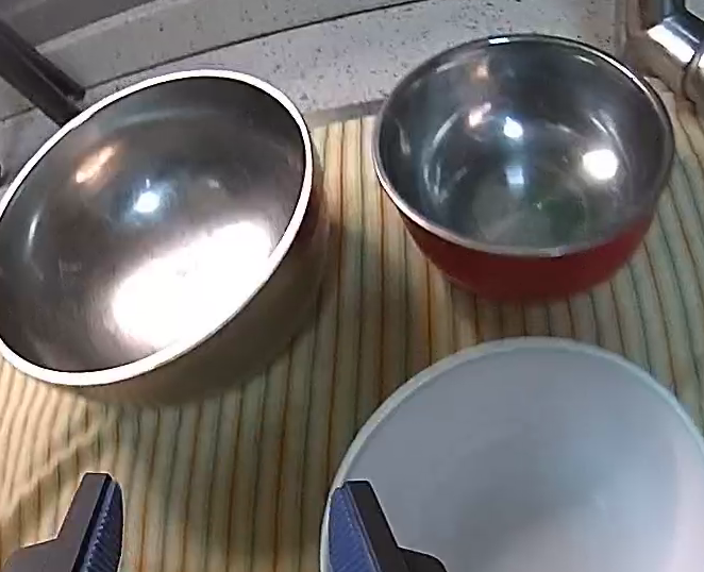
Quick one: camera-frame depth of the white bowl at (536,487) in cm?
18.8 centimetres
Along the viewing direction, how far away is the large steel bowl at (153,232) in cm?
27.5 centimetres
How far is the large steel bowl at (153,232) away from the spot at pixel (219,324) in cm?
10.1 centimetres
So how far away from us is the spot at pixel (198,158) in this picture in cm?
27.0 centimetres
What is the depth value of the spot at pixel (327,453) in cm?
23.6 centimetres
